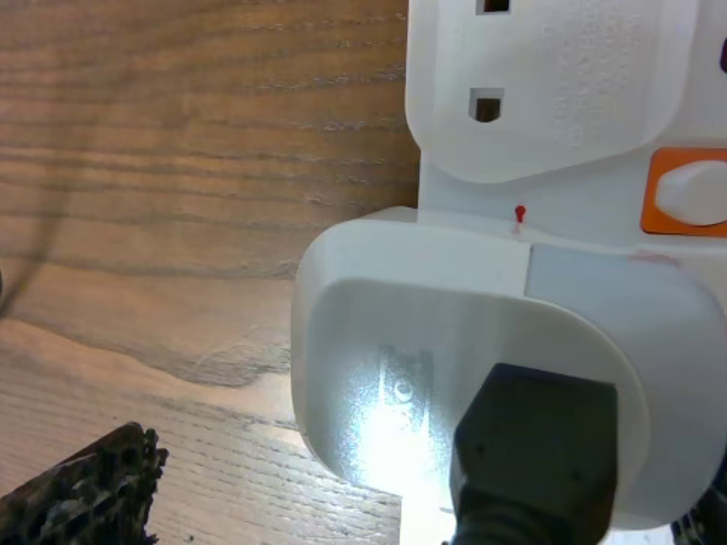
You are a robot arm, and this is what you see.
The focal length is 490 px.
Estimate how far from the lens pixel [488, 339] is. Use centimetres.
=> Approximately 6.8 centimetres.
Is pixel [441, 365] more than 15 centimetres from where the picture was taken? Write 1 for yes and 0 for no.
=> 0
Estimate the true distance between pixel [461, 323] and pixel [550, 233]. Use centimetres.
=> Approximately 3.5 centimetres.
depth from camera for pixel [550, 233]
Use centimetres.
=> Approximately 9.3 centimetres.
